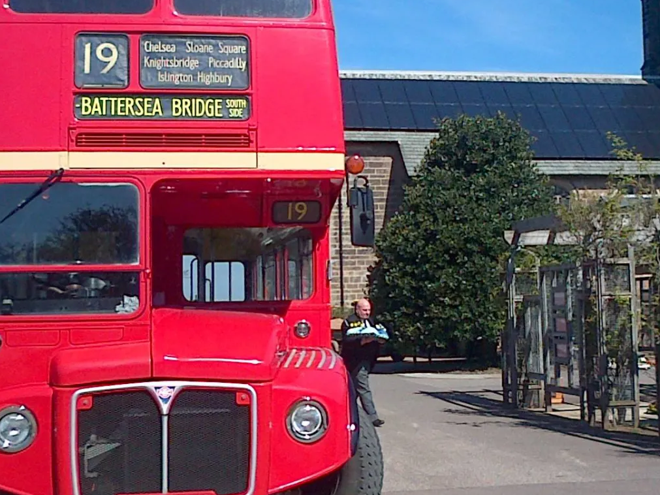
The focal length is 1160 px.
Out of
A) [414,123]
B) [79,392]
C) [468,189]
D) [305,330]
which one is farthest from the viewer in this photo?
[414,123]

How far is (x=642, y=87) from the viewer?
39904mm

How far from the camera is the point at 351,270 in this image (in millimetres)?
33249

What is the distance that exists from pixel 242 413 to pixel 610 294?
839cm

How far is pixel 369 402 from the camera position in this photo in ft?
41.8

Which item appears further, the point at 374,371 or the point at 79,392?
the point at 374,371

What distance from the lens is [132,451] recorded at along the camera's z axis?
675 cm

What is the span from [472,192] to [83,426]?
74.2 feet

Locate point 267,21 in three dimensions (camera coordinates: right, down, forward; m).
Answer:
(-0.43, -1.57, 7.98)

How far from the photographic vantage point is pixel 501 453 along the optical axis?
39.9 ft

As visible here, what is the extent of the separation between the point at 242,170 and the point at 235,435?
1.87 m

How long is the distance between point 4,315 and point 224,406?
166 cm

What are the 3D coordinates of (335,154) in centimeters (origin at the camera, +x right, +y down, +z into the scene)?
(4, -64, 791)

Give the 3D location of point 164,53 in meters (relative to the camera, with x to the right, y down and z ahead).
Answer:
(-1.12, -1.32, 7.80)

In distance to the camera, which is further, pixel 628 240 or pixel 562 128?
pixel 562 128

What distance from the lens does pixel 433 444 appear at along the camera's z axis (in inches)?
514

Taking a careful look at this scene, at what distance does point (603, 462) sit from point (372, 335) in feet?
8.66

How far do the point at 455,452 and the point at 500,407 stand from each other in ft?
17.7

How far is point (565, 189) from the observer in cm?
3283

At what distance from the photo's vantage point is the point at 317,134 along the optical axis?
7869 mm

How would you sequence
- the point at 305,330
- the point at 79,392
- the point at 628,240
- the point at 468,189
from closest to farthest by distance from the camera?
the point at 79,392 → the point at 305,330 → the point at 628,240 → the point at 468,189

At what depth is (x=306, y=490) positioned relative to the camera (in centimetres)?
775

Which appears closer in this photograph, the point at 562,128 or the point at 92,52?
the point at 92,52
